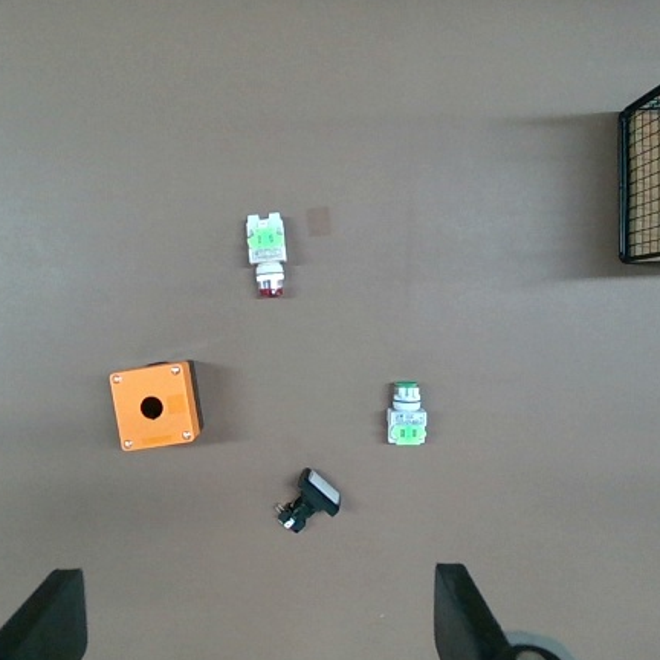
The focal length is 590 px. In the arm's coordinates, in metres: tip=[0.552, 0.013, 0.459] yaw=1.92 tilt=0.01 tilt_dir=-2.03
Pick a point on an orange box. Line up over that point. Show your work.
Orange box: pixel (155, 396)
Spot straight below the gripper: (295, 380)
Gap right in the picture ≈ -0.134 m
Gap up in the picture ≈ -0.005 m
Picture right, in the arm's axes = (cos(yaw), sin(yaw)) = (cos(1.92), sin(1.92)) = (-0.342, 0.940)
Picture up, in the arm's axes = (-sin(yaw), cos(yaw)) = (-0.940, -0.342)
Move = gap right · picture right + gap up · picture up = -0.134 · (-0.342, 0.940) + (-0.005) · (-0.940, -0.342) = (0.051, -0.124) m
Goal = tip + move = (0.552, 0.013) + (0.051, -0.124) = (0.603, -0.111) m
Distance to move = √(0.051² + (-0.124)²) = 0.134 m
Already lined up (within 0.02 m)? 0.134 ≥ 0.02, so no
